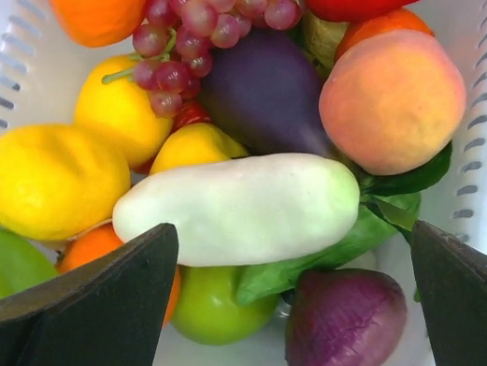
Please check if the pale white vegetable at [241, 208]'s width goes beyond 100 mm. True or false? false
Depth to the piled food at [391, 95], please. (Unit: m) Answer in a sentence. In camera coordinates, the piled food at [391, 95] has a depth of 0.19 m.
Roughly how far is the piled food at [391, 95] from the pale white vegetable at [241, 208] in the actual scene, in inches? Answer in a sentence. In the real scene, the piled food at [391, 95] and the pale white vegetable at [241, 208] are separated by 4 in, point to point.
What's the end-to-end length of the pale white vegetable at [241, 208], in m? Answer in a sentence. The longest side of the pale white vegetable at [241, 208] is approximately 0.13 m.
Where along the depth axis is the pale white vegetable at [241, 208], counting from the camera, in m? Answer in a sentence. The distance from the camera to the pale white vegetable at [241, 208] is 0.20 m.
